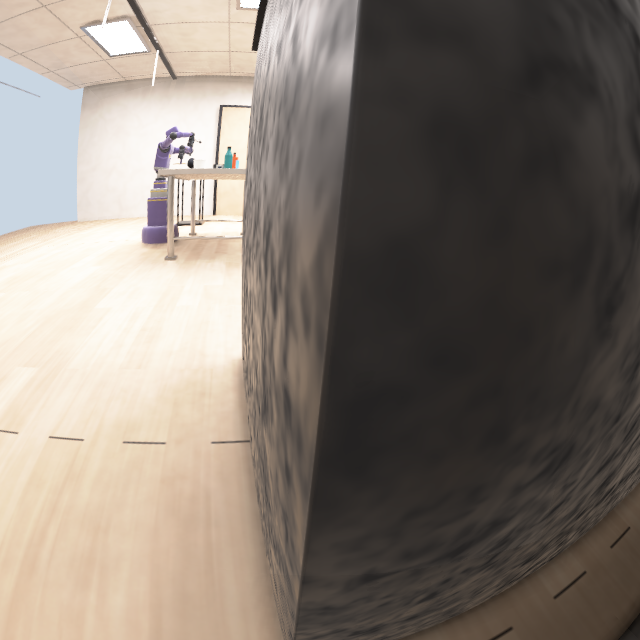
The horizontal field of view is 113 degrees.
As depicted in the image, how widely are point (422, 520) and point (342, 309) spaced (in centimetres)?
12.0

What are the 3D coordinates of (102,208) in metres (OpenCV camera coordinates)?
(-4.914, -2.519, 5.921)

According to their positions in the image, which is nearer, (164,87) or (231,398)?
(231,398)

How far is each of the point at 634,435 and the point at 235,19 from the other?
548.9 cm

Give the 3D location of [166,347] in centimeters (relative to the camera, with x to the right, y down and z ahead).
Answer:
(-60.0, 10.8, 117.5)

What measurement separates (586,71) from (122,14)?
5.388 metres

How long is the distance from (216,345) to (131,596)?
96.8cm

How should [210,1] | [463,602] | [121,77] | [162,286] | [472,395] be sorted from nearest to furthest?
[472,395]
[463,602]
[162,286]
[210,1]
[121,77]

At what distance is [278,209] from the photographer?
162mm

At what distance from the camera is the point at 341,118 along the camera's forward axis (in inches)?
2.50

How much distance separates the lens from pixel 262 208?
0.857ft

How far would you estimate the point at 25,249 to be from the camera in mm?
2961

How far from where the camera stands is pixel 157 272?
2.148m

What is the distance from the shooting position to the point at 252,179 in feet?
1.499

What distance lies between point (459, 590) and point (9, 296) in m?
2.616

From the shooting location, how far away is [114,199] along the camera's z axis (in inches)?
233.57

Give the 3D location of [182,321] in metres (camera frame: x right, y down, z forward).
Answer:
(-0.635, 0.007, 1.412)

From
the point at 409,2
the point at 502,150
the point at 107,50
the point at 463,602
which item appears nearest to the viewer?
the point at 409,2

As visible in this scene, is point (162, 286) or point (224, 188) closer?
point (162, 286)

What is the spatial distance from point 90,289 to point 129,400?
1.320 metres

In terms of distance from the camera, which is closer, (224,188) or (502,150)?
(502,150)

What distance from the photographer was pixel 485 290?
84 millimetres

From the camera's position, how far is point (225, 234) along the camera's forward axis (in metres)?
3.986
